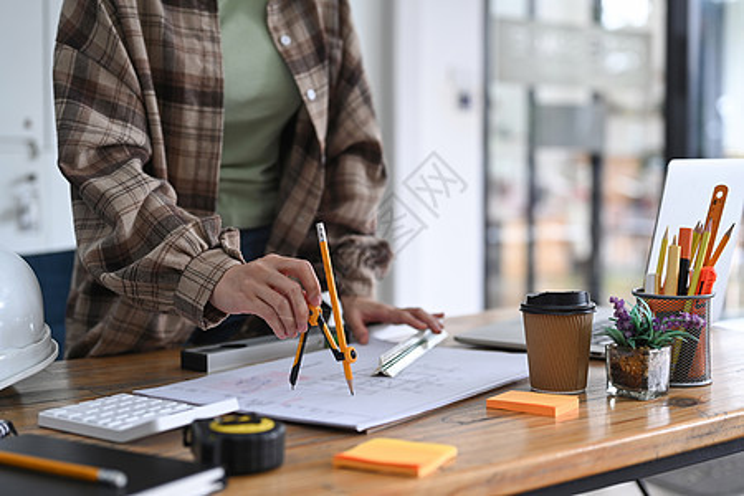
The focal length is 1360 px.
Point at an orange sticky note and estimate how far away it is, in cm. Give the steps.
Position in the image: (397, 457)
Edges: (334, 457), (457, 453)
Size in pixels = sqrt((457 - 334)**2 + (457 - 453)**2) = 123 px
Physical size ~ 10.7 cm
Depth = focal length * physical size / size in pixels = 1360 * 10.7 / 123 = 118.3 cm
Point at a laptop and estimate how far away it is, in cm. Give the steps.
Position in the image: (516, 334)
Edges: (455, 338), (609, 338)
Size in pixels = 609 - 455 = 154 px
Physical size ~ 20.1 cm
Depth = focal length * physical size / size in pixels = 1360 * 20.1 / 154 = 177.5 cm
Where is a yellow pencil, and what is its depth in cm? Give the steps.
Position in the image: (336, 306)
Edges: (319, 222), (352, 394)
Size in pixels = sqrt((352 - 319)**2 + (394 - 222)**2) = 175 px
Physical size ~ 18.3 cm
Depth = focal length * physical size / size in pixels = 1360 * 18.3 / 175 = 142.2 cm
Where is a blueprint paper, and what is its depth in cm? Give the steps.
Position in the image: (369, 391)
Edges: (138, 391), (524, 374)
Size in pixels = sqrt((524 - 138)**2 + (391 - 374)**2) = 386 px
Physical size ~ 41.6 cm
Depth = focal length * physical size / size in pixels = 1360 * 41.6 / 386 = 146.6 cm
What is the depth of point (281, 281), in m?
1.445
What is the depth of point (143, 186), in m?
1.641
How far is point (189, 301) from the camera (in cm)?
153.2
